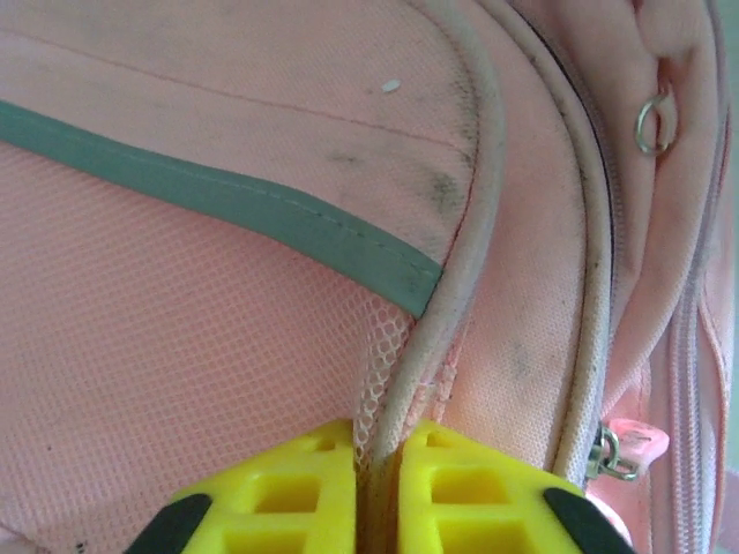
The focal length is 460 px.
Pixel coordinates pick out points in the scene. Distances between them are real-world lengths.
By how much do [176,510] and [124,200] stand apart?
9.0 centimetres

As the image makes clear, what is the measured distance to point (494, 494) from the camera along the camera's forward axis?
6.8 centimetres

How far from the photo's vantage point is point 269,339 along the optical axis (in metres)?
0.106

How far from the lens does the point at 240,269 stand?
0.369 feet

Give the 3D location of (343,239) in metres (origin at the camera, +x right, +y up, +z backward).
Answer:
(-0.005, 0.008, -0.093)

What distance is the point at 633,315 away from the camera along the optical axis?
0.363 feet

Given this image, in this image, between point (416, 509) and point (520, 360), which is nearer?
point (416, 509)

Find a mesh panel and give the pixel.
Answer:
(174, 369)

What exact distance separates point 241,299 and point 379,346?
44 mm

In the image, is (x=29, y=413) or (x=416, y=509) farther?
(x=29, y=413)

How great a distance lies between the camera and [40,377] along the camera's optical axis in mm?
110

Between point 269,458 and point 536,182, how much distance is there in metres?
0.081

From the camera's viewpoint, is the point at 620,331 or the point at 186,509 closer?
the point at 186,509

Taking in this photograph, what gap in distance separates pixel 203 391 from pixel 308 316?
1.16 inches

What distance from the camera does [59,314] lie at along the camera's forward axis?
11.5cm

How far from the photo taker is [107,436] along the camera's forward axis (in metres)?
0.104

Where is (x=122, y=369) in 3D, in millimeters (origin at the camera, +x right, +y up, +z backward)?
(-59, -22, -108)

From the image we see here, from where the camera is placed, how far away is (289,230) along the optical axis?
9.9 centimetres
